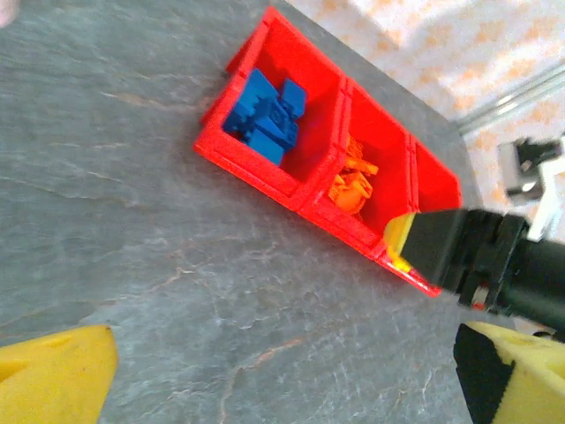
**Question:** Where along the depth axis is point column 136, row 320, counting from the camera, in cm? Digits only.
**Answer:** 25.2

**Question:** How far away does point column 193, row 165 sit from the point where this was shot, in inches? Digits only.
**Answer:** 13.0

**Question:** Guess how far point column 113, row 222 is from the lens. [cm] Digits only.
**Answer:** 26.7

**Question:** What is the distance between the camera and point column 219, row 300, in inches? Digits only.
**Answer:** 11.7

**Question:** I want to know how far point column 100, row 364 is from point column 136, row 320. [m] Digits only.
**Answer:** 0.177

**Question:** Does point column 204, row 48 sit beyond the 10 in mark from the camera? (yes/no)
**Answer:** Yes

